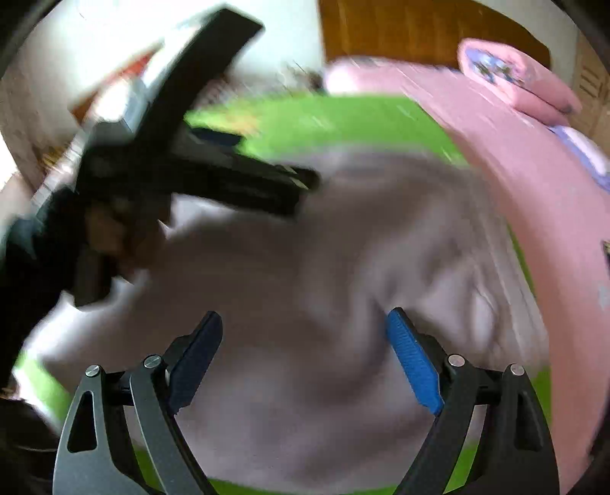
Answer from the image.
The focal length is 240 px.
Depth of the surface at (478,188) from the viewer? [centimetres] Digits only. 14.8
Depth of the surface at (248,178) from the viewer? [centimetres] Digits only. 10.6
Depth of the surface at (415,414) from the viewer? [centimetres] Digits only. 9.0
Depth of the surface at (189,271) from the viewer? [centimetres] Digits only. 14.5
